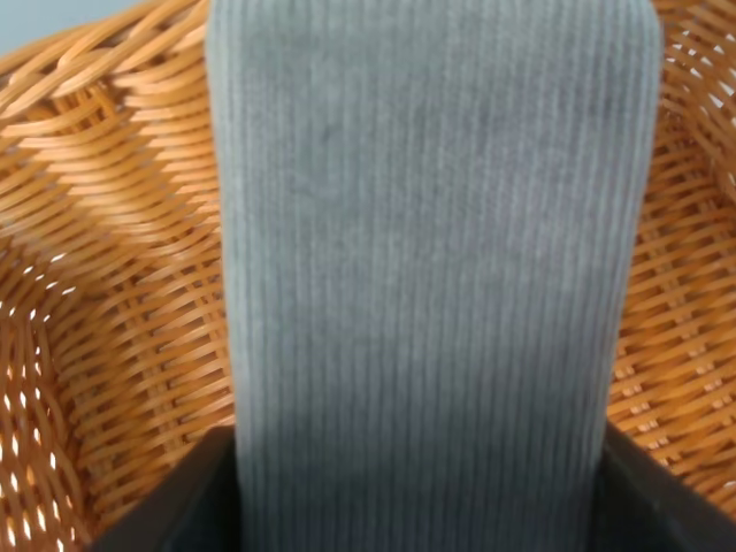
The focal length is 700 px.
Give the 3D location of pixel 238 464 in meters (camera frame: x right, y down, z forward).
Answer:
(-0.020, 0.027, 0.102)

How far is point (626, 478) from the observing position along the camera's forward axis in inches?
3.81

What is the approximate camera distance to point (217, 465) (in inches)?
4.07

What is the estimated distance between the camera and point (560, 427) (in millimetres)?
103

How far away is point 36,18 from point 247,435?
202 mm

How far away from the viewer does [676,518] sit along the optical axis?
8.6 centimetres

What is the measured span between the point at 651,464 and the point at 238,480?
0.202 ft

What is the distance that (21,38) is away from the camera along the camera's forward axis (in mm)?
237

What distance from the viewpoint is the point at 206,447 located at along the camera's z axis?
10.9cm

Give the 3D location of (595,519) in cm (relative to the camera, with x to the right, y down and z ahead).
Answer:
(3.3, 3.6, 10.6)

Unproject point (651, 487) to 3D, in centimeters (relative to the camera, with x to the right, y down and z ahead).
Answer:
(3.7, 2.8, 9.4)

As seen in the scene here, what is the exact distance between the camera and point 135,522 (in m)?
0.09

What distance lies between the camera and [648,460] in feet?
0.33

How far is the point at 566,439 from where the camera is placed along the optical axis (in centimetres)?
10.3

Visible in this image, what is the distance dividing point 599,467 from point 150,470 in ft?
0.48
